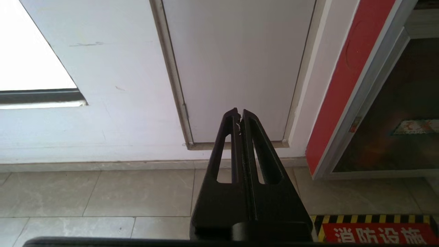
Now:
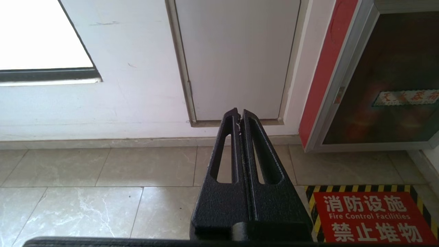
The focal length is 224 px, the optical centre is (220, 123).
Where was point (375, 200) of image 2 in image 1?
[392, 233]
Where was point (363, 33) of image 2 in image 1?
[388, 59]
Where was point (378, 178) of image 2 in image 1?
[393, 206]
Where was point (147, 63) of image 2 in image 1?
[137, 85]
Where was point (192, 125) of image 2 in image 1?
[188, 148]
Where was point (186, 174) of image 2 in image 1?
[182, 201]
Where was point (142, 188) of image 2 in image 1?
[135, 218]
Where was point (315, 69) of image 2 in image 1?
[326, 91]
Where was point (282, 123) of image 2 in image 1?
[286, 146]
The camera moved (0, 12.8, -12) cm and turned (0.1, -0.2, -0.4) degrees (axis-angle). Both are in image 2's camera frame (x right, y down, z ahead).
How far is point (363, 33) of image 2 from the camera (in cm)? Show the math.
Same point in image 1: (388, 59)
Lens distortion: small
Corrected for the turn = (388, 59) rotated by (-0.1, 0.2, 0.4) degrees = (390, 60)
Disparity in x = 390 − 363 = 27 px
Pixels from centre = 390 − 220 = 170 px
Depth = (focal length × move right − pixels from centre × move ahead) / disparity = (224 × 0 − 170 × (-12)) / 27 = (0 − (-2040)) / 27 = 2040 / 27 = 75.6 cm
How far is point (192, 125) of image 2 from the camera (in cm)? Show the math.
Same point in image 1: (188, 148)
Lens distortion: small
Corrected for the turn = (188, 148) rotated by (-0.1, 0.2, 0.4) degrees = (189, 148)
Disparity in y = 148 − 125 = 23 px
Pixels from centre = 148 − 123 = 25 px
Depth = (focal length × move down − pixels from centre × move ahead) / disparity = (224 × 12.8 − 25 × (-12)) / 23 = (2867.2 − (-300)) / 23 = 3167.2 / 23 = 137.7 cm
